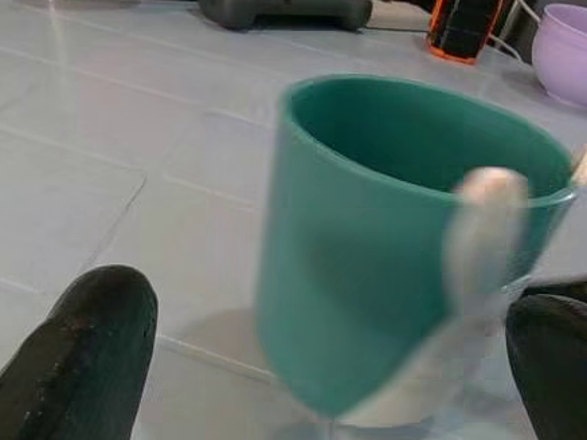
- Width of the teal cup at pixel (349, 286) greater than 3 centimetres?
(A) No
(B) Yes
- (B)
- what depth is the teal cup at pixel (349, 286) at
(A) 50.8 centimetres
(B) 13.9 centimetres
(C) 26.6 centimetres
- (B)
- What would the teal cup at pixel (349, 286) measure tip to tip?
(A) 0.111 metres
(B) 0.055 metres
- (A)
